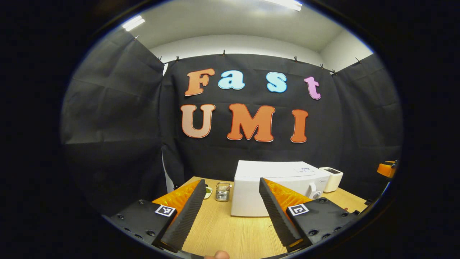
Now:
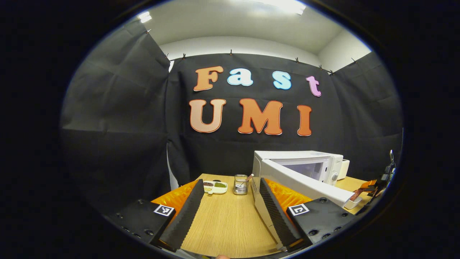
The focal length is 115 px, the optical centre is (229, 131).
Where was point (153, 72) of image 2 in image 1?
[145, 78]
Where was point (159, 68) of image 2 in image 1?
[151, 73]
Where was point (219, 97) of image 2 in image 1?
[208, 102]
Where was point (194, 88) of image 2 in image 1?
[186, 93]
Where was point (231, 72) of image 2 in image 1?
[223, 74]
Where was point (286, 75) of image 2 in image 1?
[282, 76]
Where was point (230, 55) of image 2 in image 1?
[223, 56]
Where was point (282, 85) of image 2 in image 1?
[276, 87]
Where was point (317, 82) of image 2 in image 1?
[316, 84]
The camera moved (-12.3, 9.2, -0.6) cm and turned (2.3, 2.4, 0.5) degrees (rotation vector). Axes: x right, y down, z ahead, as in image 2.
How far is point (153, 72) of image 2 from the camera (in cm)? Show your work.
Same point in image 1: (145, 78)
Lens distortion: too large to triangulate
Estimated depth ≈ 75.4 cm
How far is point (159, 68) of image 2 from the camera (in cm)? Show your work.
Same point in image 1: (151, 73)
Lens distortion: too large to triangulate
Estimated depth ≈ 83.3 cm
